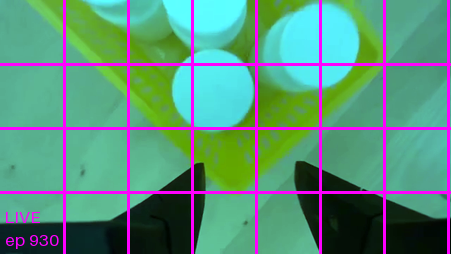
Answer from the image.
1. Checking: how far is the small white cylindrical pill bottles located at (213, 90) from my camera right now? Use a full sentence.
The distance between the lens and the small white cylindrical pill bottles located at (213, 90) is 10.5 cm.
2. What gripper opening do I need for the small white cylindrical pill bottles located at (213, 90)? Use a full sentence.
A gripper closing on the small white cylindrical pill bottles located at (213, 90) needs an opening of about 3.8 cm.
